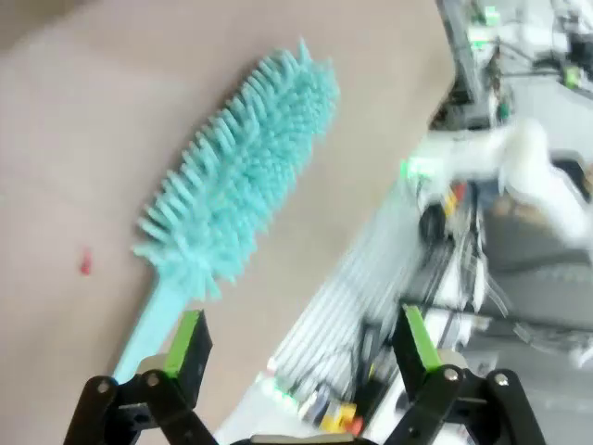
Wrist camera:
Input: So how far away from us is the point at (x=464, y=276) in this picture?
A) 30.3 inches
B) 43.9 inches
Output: B
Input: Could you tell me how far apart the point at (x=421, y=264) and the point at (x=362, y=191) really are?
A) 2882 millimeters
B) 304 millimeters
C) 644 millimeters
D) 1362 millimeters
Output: C
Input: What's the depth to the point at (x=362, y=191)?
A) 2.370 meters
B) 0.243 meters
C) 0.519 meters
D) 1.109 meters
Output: C
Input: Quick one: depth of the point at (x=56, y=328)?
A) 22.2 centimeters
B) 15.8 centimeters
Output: A
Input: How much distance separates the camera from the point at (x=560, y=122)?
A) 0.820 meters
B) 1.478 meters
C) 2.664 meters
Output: C
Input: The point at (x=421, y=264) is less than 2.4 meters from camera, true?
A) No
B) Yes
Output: B
